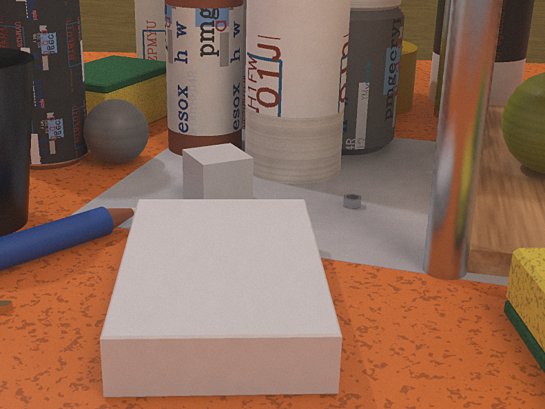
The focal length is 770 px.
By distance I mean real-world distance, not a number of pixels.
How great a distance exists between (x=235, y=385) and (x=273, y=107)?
0.22 meters

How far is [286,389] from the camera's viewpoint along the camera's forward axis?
10.24 inches

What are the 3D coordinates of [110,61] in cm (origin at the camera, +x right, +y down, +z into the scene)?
(-12.2, -10.8, 58.0)

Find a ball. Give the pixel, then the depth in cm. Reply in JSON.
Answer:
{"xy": [116, 131], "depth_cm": 45.7}

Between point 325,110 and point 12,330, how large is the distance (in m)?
0.22

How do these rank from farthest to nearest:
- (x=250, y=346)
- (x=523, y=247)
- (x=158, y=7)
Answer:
(x=158, y=7) > (x=523, y=247) > (x=250, y=346)

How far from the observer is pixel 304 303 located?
0.27 m

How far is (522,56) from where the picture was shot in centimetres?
62.3

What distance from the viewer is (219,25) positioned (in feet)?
1.53

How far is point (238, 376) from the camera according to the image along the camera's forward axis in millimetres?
257

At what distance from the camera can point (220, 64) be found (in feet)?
1.56

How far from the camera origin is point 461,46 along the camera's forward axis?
30.8cm

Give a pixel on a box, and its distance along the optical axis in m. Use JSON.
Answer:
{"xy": [220, 303], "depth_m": 0.271}

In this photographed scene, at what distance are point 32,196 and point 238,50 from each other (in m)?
0.16

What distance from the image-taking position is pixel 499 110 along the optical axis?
1.909 ft

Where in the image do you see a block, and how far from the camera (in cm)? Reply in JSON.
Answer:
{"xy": [217, 173], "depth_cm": 40.0}

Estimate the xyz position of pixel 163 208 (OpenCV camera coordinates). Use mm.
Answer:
(-50, 2, 351)

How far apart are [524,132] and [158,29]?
1.040 feet

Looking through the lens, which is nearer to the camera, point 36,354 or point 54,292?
point 36,354

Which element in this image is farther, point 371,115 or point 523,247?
point 371,115

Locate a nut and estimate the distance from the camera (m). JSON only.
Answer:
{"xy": [352, 201], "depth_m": 0.418}
